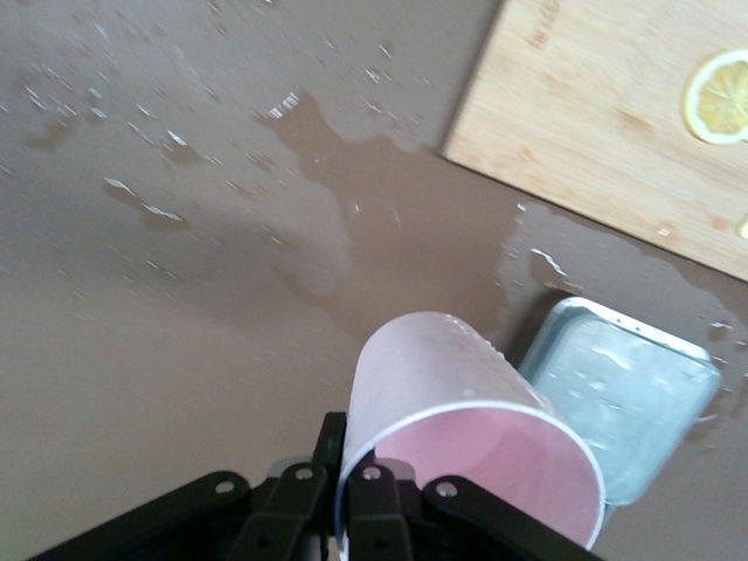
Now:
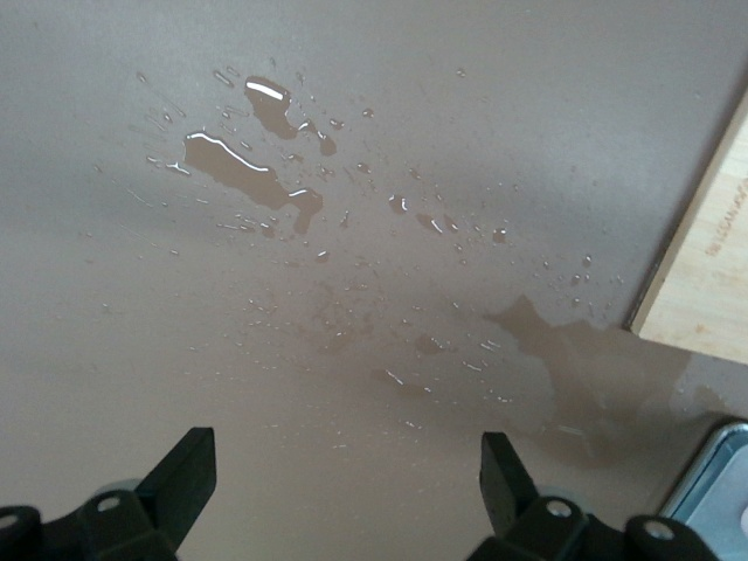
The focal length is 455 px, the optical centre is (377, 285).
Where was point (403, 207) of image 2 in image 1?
out of view
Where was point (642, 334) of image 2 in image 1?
[452, 154]
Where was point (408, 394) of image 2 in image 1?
[158, 224]
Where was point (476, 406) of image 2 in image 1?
[250, 251]
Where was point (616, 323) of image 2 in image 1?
[428, 146]
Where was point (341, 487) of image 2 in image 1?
[75, 360]
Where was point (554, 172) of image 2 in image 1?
out of view
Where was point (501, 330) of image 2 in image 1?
[278, 139]
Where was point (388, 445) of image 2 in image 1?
[135, 301]
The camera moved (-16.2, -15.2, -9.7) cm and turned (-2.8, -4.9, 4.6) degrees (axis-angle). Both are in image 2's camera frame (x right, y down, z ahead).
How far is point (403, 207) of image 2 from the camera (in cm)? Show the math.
In image 1: out of view, so can't triangulate
Depth by eye ≈ 37.1 cm
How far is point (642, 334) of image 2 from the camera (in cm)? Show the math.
In image 1: (452, 154)
Lens distortion: small
With the camera's turn undone = (452, 154) rotated by (2.8, 4.9, -4.6) degrees = (482, 120)
Parallax in y = 120 - 334 = -214 px
Pixels from centre = 120 - 285 = -165 px
Depth = (focal length * move down - pixels from centre * move ahead) / parallax = (455 * (-15.2) - (-165) * (-9.7)) / (-214) = (-6916 - 1600.5) / (-214) = -8516.5 / (-214) = 39.8 cm
